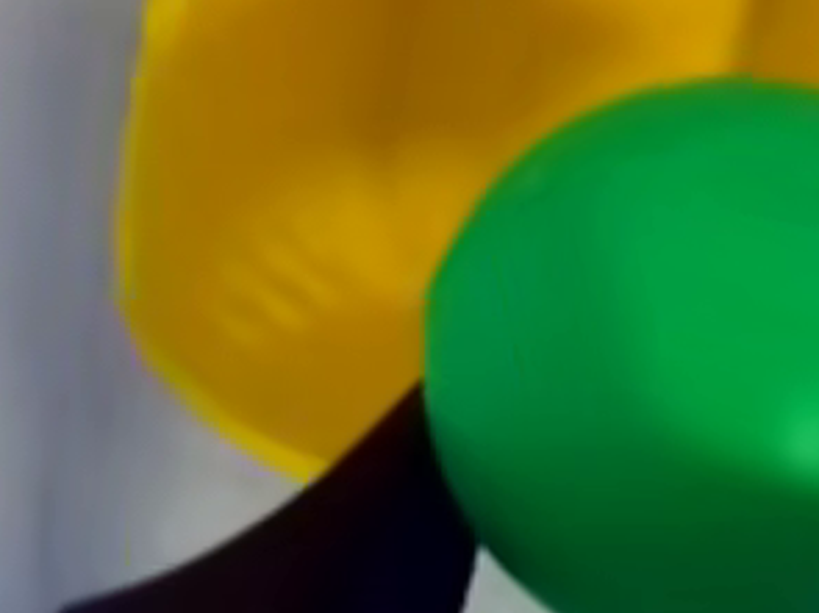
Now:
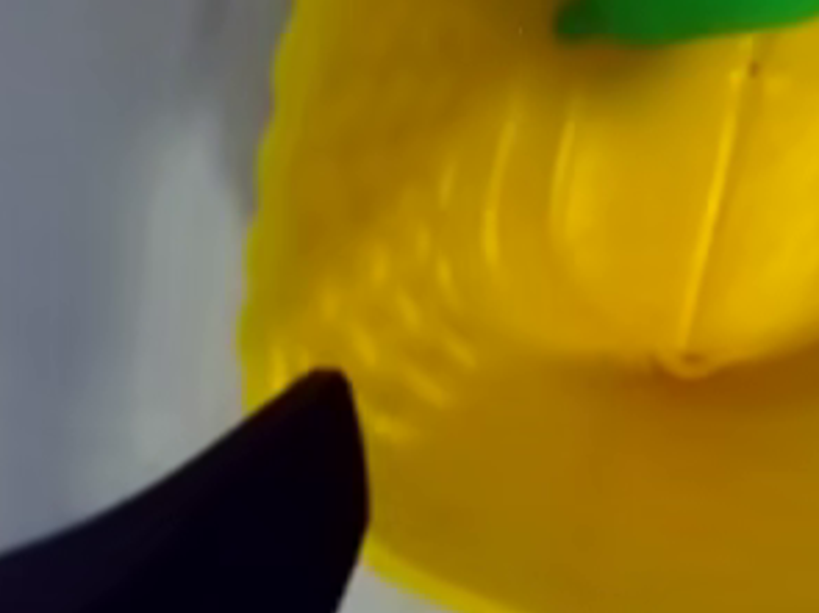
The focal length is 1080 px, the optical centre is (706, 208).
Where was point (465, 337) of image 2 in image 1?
[318, 270]
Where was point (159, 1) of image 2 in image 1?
[99, 10]
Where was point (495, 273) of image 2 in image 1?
[350, 224]
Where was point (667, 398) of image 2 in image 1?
hidden
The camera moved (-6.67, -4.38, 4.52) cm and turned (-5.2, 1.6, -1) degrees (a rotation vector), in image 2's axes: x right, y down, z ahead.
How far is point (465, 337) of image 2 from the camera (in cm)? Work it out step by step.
Match in image 1: (318, 270)
Lens distortion: too large to triangulate
Depth by eye ≈ 26.6 cm
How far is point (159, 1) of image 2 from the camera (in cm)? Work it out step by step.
Match in image 1: (99, 10)
Lens distortion: too large to triangulate
Depth by eye ≈ 26.6 cm
